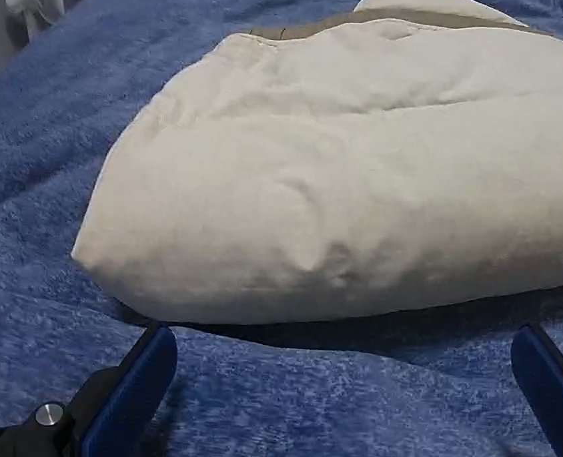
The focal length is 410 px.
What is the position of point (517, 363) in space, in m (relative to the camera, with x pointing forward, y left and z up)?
(0.100, -0.067, -0.040)

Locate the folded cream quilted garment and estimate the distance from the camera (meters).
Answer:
(414, 173), 0.155 meters

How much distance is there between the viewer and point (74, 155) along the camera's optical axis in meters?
0.311

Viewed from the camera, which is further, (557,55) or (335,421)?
(557,55)

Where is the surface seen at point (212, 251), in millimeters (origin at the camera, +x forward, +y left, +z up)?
(161, 27, -9)

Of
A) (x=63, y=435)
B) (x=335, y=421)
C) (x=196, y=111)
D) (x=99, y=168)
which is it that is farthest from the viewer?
(x=99, y=168)

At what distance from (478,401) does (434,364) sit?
30 millimetres

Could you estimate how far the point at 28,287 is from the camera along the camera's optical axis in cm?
22.4

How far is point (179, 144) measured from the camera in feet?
0.625

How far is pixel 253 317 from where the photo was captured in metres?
0.169

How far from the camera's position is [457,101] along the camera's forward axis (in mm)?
200

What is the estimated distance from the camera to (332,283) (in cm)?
15.6

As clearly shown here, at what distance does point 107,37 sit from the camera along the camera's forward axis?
531mm

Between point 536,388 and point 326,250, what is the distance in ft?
0.293

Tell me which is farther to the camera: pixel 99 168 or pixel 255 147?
pixel 99 168

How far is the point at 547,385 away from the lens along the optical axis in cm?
8.2

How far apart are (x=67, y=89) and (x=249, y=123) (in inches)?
14.81

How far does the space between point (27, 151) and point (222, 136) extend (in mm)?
246
